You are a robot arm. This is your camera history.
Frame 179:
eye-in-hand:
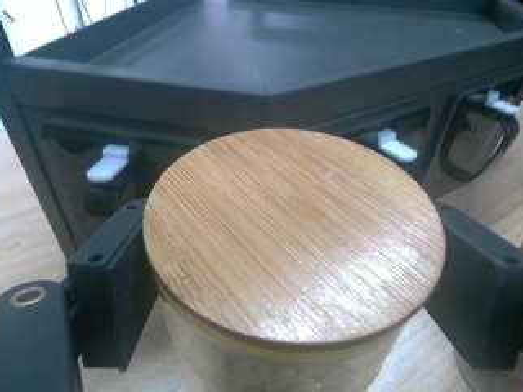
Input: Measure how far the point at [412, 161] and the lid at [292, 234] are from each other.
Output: about 11.6 cm
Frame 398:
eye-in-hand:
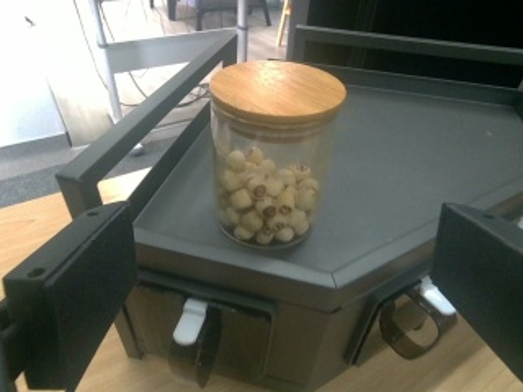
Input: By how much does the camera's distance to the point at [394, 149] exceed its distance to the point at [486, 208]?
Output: about 8.2 cm
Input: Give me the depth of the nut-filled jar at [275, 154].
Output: about 15.5 cm
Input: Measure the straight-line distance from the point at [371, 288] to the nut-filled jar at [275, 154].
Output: about 7.9 cm
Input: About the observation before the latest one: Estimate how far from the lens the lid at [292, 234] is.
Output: about 7.1 cm
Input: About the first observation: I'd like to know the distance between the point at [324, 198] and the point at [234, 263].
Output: about 2.6 cm
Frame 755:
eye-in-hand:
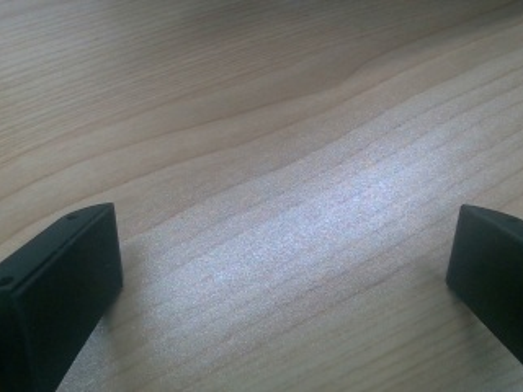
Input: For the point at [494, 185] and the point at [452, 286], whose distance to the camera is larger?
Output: the point at [494, 185]
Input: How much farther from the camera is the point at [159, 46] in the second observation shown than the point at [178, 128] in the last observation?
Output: 166.6 cm
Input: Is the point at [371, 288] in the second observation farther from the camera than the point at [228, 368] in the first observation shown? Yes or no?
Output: yes
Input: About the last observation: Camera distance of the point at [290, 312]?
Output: about 11.6 cm
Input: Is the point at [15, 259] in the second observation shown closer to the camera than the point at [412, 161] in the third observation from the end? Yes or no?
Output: no
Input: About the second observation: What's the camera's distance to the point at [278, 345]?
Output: about 18.7 cm
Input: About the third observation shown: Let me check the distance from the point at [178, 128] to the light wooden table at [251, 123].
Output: about 3.1 cm
